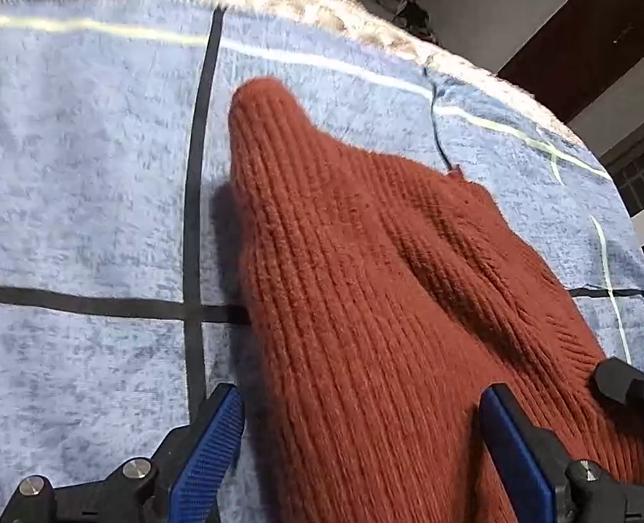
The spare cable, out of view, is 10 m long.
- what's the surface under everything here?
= blue cloth with dark and pale lines
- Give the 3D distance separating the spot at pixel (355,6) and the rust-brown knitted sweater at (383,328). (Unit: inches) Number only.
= 13.7
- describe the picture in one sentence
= A rust-red ribbed knit garment lies on a blue cloth with dark and pale lines, with black gripper fingers with blue pads at the bottom and right edges.
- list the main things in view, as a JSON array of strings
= ["rust-red ribbed knit garment", "blue cloth with lines", "gripper fingers with blue pads"]
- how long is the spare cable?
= 10 m
